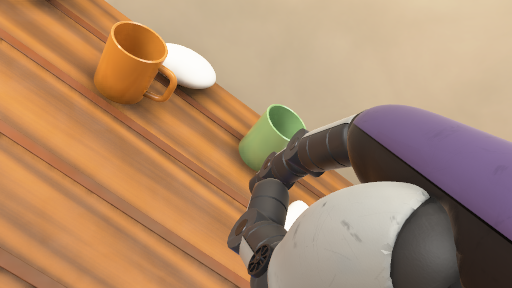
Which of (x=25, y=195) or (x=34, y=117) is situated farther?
(x=34, y=117)

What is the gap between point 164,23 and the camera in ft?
3.479

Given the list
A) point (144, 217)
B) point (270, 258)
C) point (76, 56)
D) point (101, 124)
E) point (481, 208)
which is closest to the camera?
point (481, 208)

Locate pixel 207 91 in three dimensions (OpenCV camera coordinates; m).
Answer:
(-0.094, -0.102, 0.763)

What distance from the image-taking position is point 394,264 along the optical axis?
0.122 metres

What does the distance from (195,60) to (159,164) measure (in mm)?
222

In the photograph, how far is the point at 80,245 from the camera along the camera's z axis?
1.506 feet

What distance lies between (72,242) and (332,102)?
77.0cm

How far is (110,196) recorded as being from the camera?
51.3cm

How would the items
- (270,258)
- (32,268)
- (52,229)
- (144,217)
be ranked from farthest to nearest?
(144,217) > (52,229) > (32,268) > (270,258)

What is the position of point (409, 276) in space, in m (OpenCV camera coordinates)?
(0.046, 0.040, 0.117)

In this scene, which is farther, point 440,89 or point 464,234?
point 440,89

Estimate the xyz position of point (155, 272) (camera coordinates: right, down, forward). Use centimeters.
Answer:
(-12.6, 16.1, 48.9)

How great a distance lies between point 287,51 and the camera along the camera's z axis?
1011mm

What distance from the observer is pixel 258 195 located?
0.862 ft

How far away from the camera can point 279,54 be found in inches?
40.21

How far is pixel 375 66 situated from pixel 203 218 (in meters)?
0.620

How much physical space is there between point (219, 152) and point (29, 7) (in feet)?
1.275

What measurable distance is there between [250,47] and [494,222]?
3.201 feet

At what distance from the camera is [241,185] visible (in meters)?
0.662

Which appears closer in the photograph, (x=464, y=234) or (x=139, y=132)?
(x=464, y=234)

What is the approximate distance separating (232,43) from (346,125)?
0.860m

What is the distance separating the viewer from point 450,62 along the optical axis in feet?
3.004
